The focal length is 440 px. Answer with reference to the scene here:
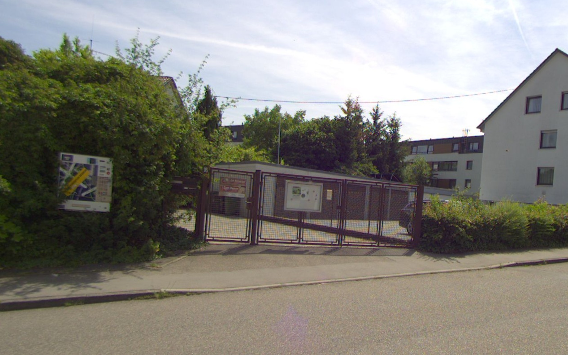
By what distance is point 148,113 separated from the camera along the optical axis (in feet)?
29.4

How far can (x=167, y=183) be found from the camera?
1001 cm

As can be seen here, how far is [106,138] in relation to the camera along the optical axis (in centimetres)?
928

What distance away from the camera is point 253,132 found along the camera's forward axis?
46790 mm

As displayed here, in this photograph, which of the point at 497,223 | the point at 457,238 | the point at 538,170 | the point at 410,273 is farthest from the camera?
the point at 538,170

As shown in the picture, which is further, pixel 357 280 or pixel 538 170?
pixel 538 170

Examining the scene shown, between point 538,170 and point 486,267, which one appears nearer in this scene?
point 486,267

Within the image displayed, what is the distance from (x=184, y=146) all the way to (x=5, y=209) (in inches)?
132

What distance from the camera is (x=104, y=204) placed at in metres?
9.13

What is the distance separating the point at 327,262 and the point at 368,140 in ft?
96.0

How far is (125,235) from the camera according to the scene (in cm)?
941

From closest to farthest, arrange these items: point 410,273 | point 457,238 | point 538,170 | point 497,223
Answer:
point 410,273
point 457,238
point 497,223
point 538,170

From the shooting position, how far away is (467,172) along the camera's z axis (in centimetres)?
6629

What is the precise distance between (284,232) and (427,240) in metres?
4.21

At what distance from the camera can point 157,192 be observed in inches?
388

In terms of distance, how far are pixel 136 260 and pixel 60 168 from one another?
215 centimetres

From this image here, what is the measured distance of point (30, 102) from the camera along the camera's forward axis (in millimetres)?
8778

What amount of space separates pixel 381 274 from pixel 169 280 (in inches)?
154

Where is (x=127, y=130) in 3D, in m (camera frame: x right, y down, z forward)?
(-2.97, -0.86, 9.04)

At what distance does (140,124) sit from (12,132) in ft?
7.22

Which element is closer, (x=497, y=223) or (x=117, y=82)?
(x=117, y=82)

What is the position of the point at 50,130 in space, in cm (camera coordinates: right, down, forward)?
(-438, -83, 911)

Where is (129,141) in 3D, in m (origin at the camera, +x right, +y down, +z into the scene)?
(-2.83, -0.63, 8.75)
